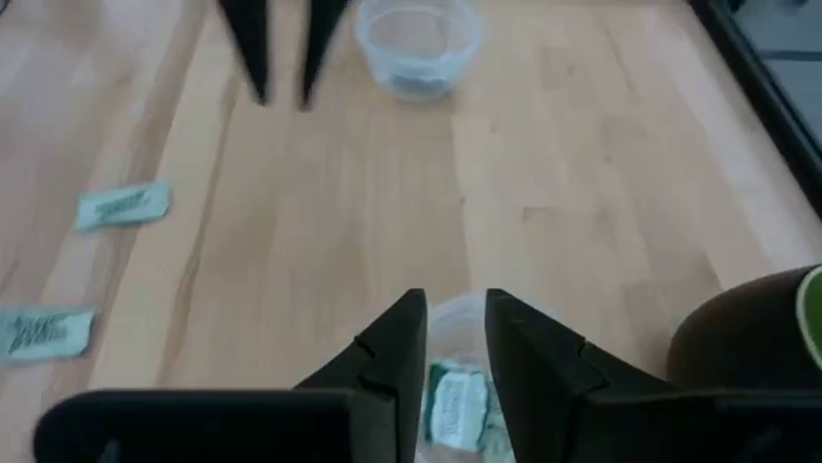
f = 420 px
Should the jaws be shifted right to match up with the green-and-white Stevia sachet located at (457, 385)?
yes

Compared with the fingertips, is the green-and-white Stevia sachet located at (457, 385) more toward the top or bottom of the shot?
bottom

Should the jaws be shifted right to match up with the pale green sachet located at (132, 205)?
no

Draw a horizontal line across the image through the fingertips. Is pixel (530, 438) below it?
yes

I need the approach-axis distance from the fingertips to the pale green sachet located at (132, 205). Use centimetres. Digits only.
19

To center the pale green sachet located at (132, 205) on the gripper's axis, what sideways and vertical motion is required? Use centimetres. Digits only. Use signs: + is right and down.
-22, 3

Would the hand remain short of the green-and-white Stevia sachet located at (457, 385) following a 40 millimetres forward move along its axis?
yes

